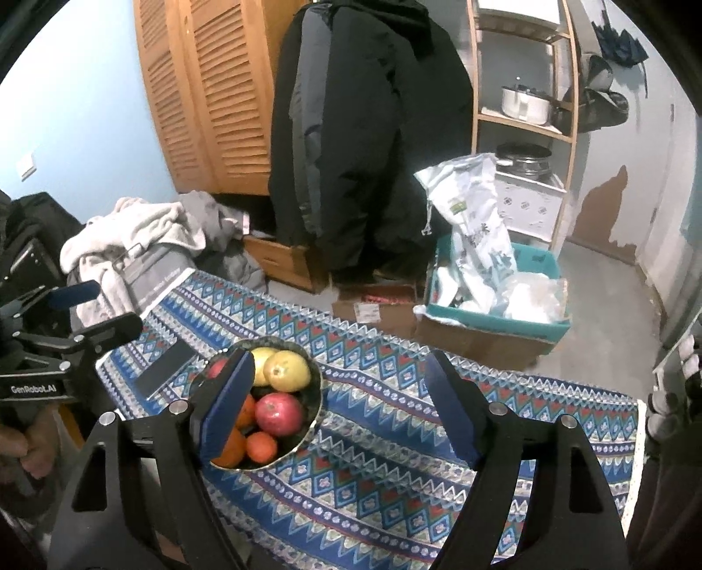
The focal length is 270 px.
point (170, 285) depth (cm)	65
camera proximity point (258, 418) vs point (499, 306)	point (258, 418)
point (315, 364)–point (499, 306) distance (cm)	42
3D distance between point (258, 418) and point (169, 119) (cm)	117
